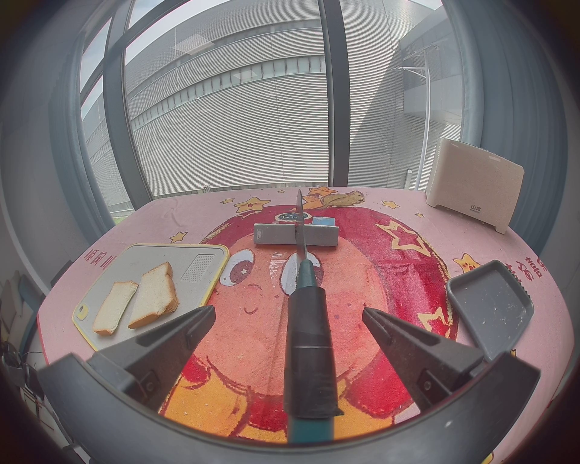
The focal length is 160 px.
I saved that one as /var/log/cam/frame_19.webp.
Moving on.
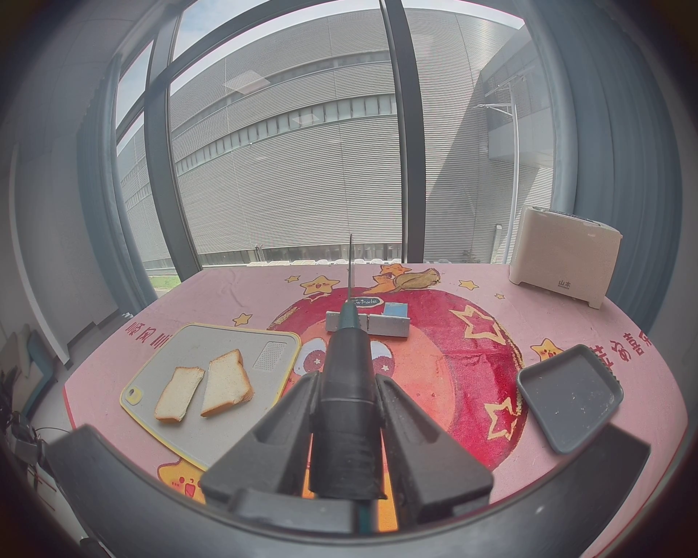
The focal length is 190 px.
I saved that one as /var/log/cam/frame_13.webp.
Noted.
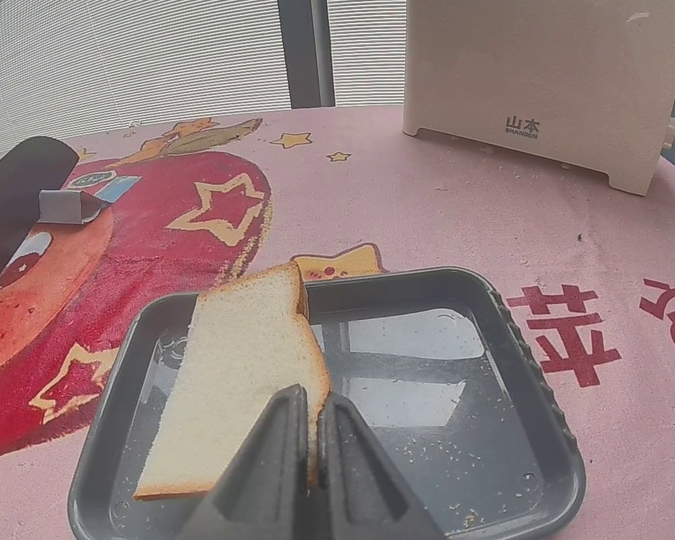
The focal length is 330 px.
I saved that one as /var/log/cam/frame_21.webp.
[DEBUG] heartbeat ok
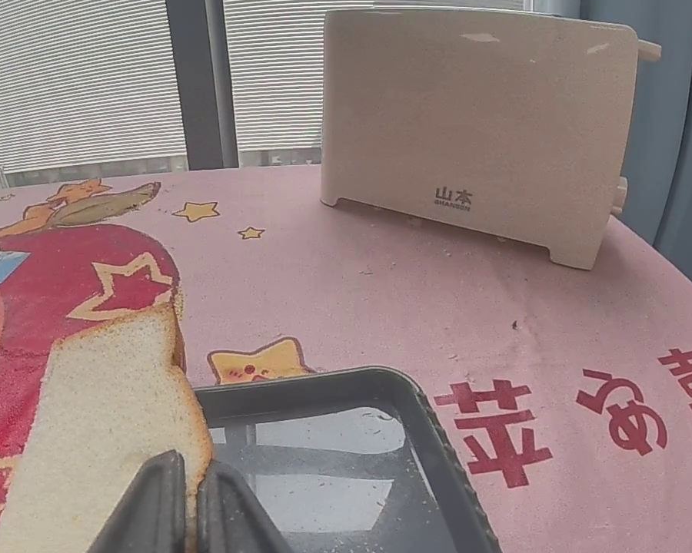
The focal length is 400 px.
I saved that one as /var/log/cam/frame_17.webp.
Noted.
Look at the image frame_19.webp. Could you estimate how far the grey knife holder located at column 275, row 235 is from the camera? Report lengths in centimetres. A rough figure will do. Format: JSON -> {"result_cm": 22}
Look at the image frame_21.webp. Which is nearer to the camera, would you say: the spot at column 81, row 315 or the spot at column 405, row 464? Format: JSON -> {"result": "spot at column 405, row 464"}
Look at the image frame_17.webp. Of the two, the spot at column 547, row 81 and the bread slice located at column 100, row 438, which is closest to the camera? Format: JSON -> {"result": "bread slice located at column 100, row 438"}
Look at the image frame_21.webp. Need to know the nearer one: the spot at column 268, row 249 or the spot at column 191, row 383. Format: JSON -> {"result": "spot at column 191, row 383"}
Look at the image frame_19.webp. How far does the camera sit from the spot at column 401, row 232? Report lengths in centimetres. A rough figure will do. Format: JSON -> {"result_cm": 22}
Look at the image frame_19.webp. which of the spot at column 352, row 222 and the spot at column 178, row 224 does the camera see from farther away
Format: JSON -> {"result": "spot at column 178, row 224"}
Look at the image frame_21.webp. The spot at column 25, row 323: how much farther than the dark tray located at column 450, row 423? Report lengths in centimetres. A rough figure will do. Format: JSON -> {"result_cm": 4}
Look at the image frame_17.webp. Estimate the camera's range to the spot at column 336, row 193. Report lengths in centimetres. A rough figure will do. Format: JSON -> {"result_cm": 33}
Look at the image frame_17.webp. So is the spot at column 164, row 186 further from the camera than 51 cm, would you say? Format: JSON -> {"result": false}
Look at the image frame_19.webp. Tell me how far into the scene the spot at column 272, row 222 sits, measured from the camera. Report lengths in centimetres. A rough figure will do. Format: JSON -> {"result_cm": 28}
